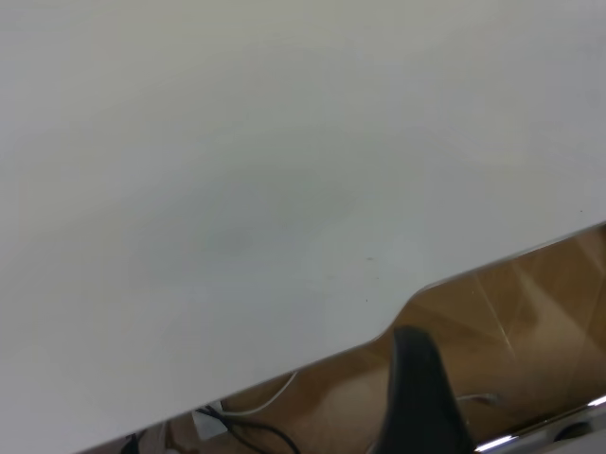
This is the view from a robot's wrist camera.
Prompt: distance camera the wooden floor at pixel (530, 303)
In mm, please.
Response: 1263 millimetres

Prompt: Camera distance of the point at (356, 415) in mm?
Response: 1201 millimetres

Prompt: What depth does the camera see the point at (165, 81) at in mm?
Response: 487 millimetres

